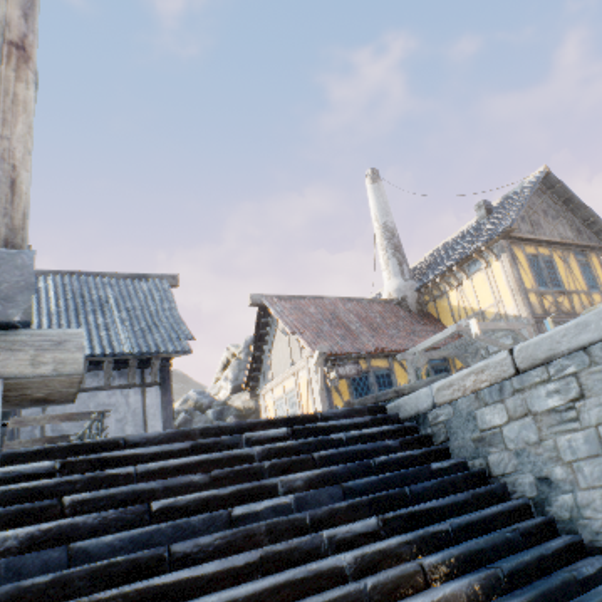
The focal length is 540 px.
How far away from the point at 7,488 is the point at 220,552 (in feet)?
6.15

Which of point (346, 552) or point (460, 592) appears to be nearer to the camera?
point (460, 592)

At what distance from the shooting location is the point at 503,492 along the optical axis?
5.54 meters

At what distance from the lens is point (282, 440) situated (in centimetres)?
639

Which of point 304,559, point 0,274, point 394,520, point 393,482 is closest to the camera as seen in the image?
point 0,274

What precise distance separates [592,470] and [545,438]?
0.55m

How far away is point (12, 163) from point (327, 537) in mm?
3639

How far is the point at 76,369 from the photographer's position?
2153 millimetres

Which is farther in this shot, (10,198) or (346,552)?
(346,552)

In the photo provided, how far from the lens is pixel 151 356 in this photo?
13352mm

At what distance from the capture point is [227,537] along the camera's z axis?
4.56 metres

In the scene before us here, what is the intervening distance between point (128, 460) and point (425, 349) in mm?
12689

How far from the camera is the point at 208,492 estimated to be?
5.13 metres

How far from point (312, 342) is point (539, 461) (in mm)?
11394

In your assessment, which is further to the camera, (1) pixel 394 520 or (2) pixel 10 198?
(1) pixel 394 520

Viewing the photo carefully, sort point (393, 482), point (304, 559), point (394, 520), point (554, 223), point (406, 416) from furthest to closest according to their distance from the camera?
point (554, 223) → point (406, 416) → point (393, 482) → point (394, 520) → point (304, 559)

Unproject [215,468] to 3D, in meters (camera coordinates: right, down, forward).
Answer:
(-0.79, 1.64, 5.73)

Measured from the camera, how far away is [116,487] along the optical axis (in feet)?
17.5

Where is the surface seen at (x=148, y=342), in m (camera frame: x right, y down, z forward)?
(-3.42, 0.92, 13.51)

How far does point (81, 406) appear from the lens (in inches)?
515

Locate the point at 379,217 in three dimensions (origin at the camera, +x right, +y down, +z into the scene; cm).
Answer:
(351, -364, 2268)

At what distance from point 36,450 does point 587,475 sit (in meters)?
5.14

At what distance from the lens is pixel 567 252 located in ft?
63.1
